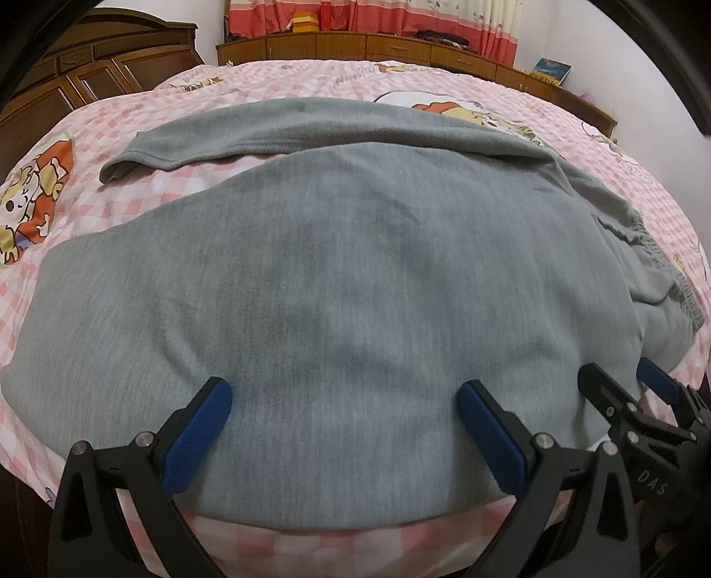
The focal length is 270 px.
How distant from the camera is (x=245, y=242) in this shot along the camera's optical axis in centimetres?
12.6

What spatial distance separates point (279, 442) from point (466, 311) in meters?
0.09

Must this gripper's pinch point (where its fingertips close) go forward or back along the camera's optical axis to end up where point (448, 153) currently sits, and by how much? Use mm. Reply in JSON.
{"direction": "forward", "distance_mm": 20}

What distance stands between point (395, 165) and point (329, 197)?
1.78 inches

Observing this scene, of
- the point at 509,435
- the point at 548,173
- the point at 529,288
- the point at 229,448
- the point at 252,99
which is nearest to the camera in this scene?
the point at 509,435

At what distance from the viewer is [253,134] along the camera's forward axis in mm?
161

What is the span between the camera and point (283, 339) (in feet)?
0.35

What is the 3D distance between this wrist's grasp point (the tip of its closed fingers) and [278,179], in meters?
0.11

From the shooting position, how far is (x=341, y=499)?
3.19 inches

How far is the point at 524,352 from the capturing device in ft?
0.34

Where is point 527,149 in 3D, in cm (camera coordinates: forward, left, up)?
(14.8, -13.9, 11.7)

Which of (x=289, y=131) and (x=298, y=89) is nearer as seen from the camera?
(x=289, y=131)

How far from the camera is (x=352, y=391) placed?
98 millimetres

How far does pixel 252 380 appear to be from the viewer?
10.0cm

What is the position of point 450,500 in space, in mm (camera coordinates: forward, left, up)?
(80, -42, -78)

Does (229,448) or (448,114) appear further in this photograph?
(448,114)

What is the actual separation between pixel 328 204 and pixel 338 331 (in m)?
0.06

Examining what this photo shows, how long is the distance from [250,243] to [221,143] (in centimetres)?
12.4

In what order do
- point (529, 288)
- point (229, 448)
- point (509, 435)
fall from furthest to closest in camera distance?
point (529, 288) → point (229, 448) → point (509, 435)

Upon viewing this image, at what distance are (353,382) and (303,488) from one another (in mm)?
46

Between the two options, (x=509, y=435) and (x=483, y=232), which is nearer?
(x=509, y=435)

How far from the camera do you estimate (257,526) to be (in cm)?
7.5

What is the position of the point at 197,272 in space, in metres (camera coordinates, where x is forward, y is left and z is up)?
(0.121, 0.073, 0.015)

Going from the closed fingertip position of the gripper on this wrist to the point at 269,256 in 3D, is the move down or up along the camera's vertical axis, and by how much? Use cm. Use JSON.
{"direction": "up", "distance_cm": 5.6}

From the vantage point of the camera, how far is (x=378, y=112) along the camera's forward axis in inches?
8.65

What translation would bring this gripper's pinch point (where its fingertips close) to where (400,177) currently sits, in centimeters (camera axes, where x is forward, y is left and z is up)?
(0.3, -3.0, 10.2)

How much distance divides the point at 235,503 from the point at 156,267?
12.2 centimetres
